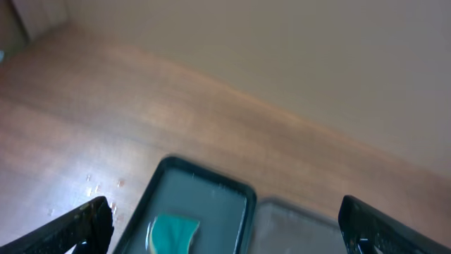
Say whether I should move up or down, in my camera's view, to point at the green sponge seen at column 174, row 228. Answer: down
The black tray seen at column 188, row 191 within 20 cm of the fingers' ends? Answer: no
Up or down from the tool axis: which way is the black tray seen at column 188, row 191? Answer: down
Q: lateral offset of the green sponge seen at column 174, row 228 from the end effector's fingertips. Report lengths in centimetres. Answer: left 8.0 cm
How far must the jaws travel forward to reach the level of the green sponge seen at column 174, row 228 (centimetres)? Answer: 17.8 cm
